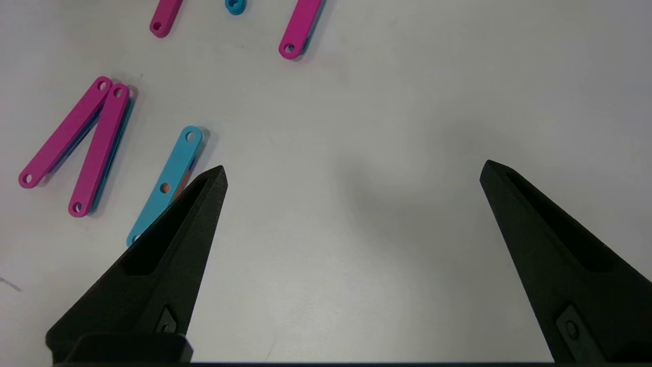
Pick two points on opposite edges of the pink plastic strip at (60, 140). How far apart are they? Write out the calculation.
True size ~ 13.0 cm
Edges: (23, 187), (109, 80)
Size in pixels = sqrt((109 - 23)**2 + (187 - 80)**2) = 137 px
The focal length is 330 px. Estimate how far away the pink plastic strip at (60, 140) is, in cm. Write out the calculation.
Distance from the camera = focal length * true size / size in pixels = 330 * 13.0 / 137 = 31.3 cm
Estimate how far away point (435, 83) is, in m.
0.277
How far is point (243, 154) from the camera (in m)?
0.293
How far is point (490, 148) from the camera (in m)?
0.262
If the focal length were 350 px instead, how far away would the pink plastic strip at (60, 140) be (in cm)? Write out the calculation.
Distance from the camera = focal length * true size / size in pixels = 350 * 13.0 / 137 = 33.2 cm
